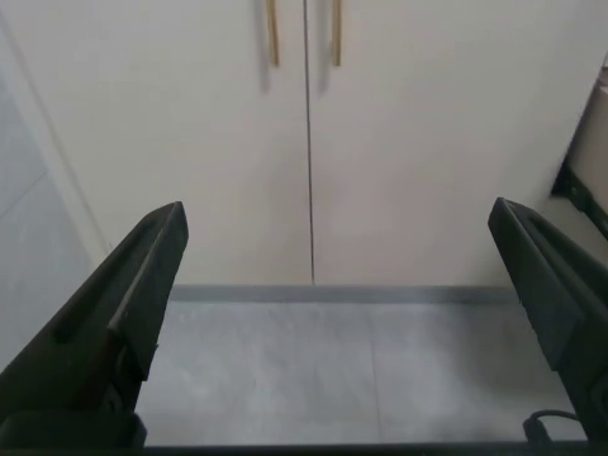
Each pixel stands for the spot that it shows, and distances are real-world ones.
The distance separating the spot at pixel (525, 58) and the spot at pixel (447, 177) is roughly 20.9 centimetres.
The distance separating the spot at pixel (588, 158) and the spot at pixel (341, 361) is roughly 59.0 centimetres.
The distance separating the spot at pixel (504, 403) and the spot at pixel (398, 322) is roughly 27.1 centimetres.
Comparing the spot at pixel (447, 177) with the spot at pixel (525, 58), the object at greater depth is the spot at pixel (447, 177).
The spot at pixel (504, 403) sits 78.3 centimetres from the camera.
The camera is separated from the spot at pixel (516, 390) by 80.2 centimetres.
Of the spot at pixel (588, 158) and the spot at pixel (398, 322), the shallower in depth is the spot at pixel (588, 158).
